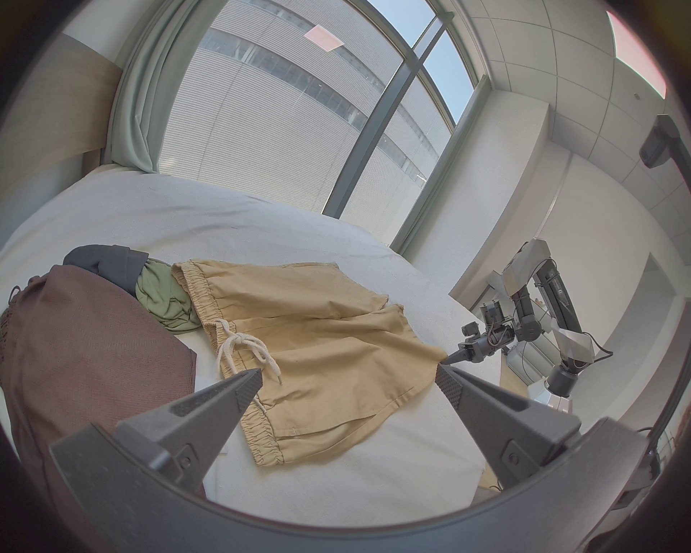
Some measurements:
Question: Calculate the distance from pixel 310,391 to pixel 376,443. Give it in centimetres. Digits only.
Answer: 11.9

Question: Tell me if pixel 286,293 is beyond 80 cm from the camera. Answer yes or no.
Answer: No.

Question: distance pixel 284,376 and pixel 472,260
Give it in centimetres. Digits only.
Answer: 208.3

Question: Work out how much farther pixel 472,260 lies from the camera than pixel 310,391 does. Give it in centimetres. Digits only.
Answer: 149.5

